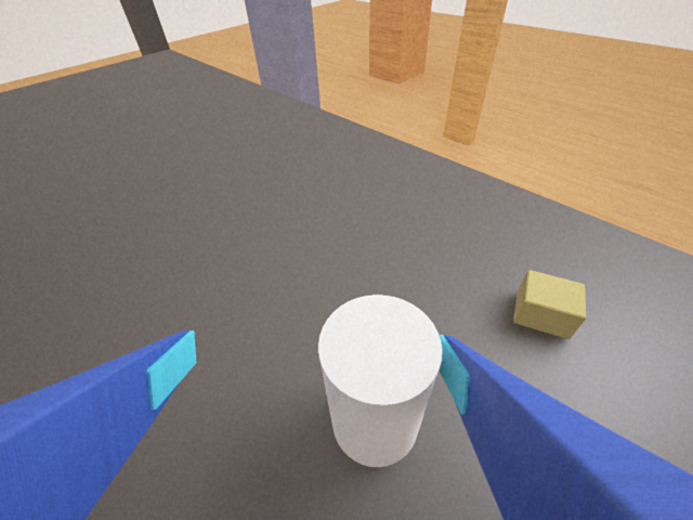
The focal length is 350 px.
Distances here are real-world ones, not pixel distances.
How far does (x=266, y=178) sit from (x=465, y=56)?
1875mm

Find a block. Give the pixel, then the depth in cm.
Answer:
(550,304), 18.1 cm

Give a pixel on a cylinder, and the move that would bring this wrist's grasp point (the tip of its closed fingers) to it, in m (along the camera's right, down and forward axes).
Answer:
(378, 376), offset (0.021, 0.003, -0.022)

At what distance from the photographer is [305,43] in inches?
68.78

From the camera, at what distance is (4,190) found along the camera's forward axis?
0.316 m

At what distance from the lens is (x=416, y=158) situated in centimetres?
32.8

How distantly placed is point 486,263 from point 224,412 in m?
0.180

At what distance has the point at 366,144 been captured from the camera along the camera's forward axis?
350 millimetres

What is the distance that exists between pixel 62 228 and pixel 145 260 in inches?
3.60

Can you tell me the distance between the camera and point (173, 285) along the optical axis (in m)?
0.229

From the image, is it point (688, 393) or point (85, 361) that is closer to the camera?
point (688, 393)

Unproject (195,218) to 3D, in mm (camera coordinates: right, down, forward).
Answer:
(-121, -33, 277)

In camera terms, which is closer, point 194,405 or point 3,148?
point 194,405

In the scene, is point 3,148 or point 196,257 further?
point 3,148

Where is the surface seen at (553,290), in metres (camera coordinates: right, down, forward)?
(0.112, 0.017, 0.188)

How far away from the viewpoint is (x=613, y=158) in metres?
1.881

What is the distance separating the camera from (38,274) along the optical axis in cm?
24.0

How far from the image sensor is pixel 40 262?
24.8 centimetres

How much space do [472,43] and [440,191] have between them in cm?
182.8
